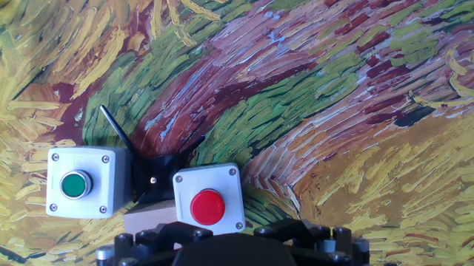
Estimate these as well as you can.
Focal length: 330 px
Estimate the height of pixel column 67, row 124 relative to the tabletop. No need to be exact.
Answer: 0 mm.
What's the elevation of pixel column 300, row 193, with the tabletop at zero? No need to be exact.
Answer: 0 mm.
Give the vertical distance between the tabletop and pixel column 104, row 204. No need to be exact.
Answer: 73 mm.
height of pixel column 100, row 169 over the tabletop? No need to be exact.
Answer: 72 mm.
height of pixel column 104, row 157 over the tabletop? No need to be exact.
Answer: 71 mm.
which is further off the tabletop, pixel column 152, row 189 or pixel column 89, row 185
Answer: Pixel column 89, row 185.
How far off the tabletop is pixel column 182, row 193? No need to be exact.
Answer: 67 mm.
